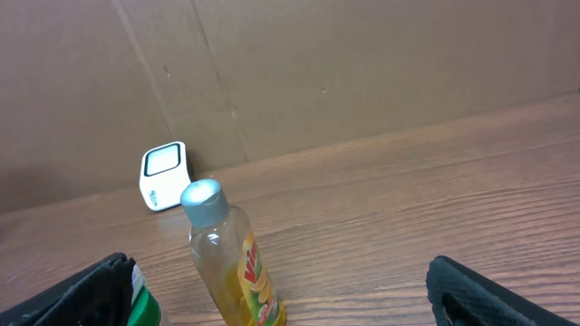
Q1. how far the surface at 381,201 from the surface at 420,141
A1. 19 cm

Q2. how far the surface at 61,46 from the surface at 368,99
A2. 62 cm

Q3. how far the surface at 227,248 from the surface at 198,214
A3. 3 cm

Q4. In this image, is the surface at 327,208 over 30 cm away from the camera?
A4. yep

